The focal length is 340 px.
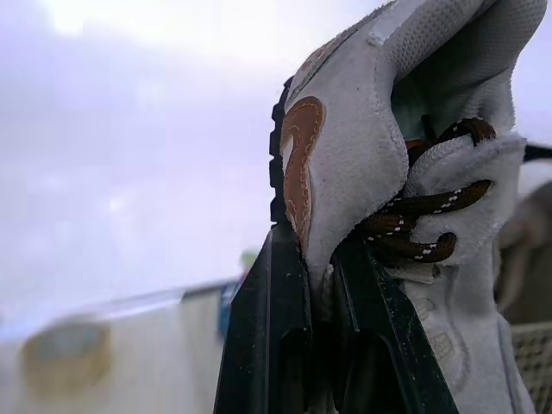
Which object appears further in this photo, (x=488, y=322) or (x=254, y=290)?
(x=488, y=322)

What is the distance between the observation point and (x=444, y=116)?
9.4 centimetres

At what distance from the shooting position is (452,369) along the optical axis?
0.278 ft

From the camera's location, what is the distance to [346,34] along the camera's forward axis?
3.42 inches

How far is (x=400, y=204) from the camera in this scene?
7.5 centimetres

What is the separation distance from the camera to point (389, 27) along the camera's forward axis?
7.3 cm

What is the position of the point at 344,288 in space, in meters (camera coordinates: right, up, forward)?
(0.013, -0.015, 0.065)

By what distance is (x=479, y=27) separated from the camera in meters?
0.079

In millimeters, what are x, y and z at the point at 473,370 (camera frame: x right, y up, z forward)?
(50, -42, 87)

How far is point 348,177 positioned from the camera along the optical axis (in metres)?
0.069

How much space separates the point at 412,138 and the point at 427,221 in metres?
0.029

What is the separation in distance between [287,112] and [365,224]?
0.145 ft

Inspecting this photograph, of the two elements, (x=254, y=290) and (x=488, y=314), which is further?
(x=488, y=314)

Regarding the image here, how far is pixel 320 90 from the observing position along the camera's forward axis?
3.37 inches

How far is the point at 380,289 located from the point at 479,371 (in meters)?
0.048

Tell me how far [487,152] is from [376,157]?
0.089 feet

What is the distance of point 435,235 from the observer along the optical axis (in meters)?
0.077

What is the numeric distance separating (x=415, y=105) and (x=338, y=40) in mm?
29

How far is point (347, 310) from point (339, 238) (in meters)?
0.015

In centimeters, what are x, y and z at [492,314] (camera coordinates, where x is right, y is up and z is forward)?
(5.6, -2.8, 8.8)
